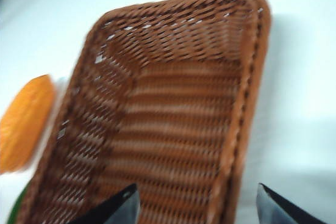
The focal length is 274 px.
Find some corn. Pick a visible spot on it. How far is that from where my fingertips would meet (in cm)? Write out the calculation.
Where the fingertips would meet: at (200, 203), depth ≈ 12.3 cm
Corn: at (23, 122), depth ≈ 32.6 cm
Forward = object depth - fingertip depth = 32.6 - 12.3 = 20.3 cm
Right of the fingertips ≈ -20.7 cm
Down from the fingertips ≈ -4.7 cm
Straight-line distance = √(forward² + right² + down²) = √(20.3² + (-20.7)² + (-4.7)²) = 29.4 cm
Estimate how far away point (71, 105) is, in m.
0.265
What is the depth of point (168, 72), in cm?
30.5
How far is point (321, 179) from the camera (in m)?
0.221
